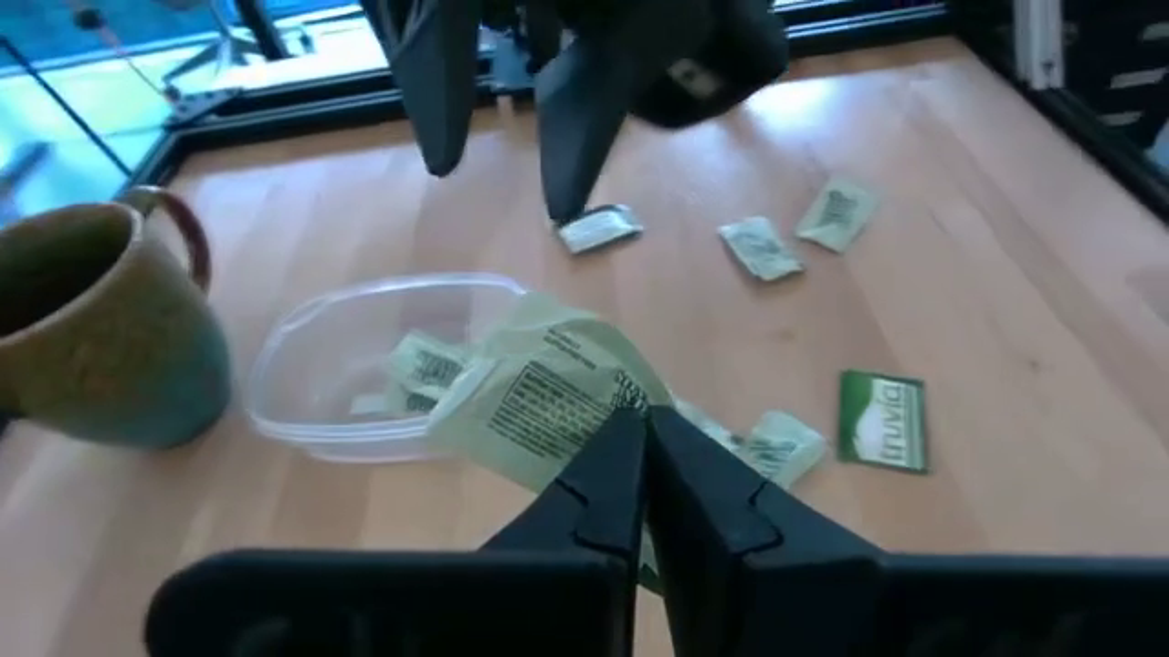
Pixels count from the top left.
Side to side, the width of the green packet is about 3.8 cm.
